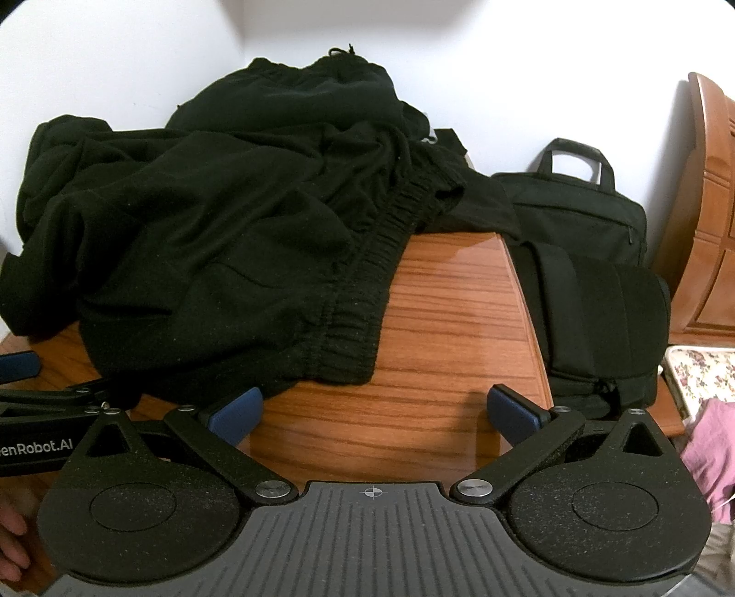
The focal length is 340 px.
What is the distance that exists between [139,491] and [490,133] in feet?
4.139

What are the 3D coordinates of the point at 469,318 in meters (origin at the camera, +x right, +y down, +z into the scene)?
(0.058, 0.007, 0.214)

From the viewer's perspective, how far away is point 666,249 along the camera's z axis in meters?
1.101

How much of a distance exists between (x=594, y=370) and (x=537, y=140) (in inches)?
36.58

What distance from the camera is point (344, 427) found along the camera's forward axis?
6.16 inches

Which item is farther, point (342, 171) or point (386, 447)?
point (342, 171)

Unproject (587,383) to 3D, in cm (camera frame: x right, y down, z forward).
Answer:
(34.1, 12.3, 47.9)

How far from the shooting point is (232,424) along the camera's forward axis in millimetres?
102

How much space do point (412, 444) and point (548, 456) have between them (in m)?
0.090

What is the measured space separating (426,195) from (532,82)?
1.020 metres

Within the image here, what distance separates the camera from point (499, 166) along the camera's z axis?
3.701 ft

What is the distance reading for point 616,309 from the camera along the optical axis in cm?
52.4

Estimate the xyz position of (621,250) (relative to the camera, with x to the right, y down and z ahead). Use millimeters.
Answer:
(864, -206, 994)

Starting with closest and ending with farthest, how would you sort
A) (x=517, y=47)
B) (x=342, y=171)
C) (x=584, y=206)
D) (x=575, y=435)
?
(x=575, y=435) → (x=342, y=171) → (x=517, y=47) → (x=584, y=206)

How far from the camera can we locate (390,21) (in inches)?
31.32

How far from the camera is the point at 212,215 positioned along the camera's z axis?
189 mm

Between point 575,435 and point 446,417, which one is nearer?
point 575,435

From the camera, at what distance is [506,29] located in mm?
785

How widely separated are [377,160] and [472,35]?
3.138 feet

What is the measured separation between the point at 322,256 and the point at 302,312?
53mm

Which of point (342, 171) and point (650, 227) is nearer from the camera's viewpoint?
point (342, 171)

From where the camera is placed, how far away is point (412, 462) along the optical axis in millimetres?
142

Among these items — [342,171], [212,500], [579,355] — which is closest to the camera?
[212,500]
